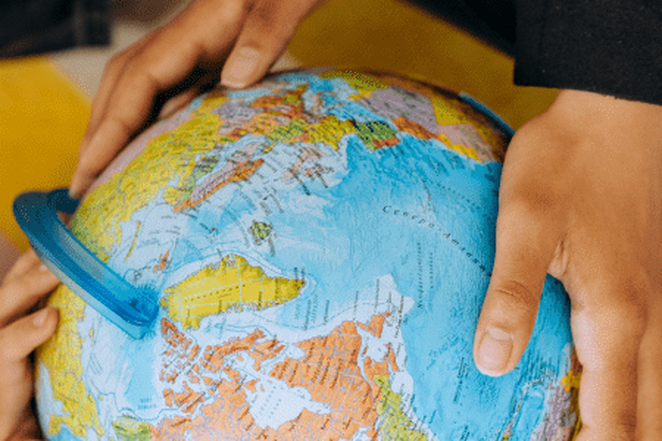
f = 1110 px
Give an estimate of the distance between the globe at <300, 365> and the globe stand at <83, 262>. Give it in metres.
Around 0.108m.
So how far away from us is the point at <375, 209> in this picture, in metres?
Around 0.471m.
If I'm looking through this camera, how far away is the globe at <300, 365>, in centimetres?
Around 45.4cm.
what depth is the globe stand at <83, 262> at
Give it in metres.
Around 0.487m.
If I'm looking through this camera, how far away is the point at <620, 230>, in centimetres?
Around 55.0cm.
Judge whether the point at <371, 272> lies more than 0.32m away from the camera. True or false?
True.
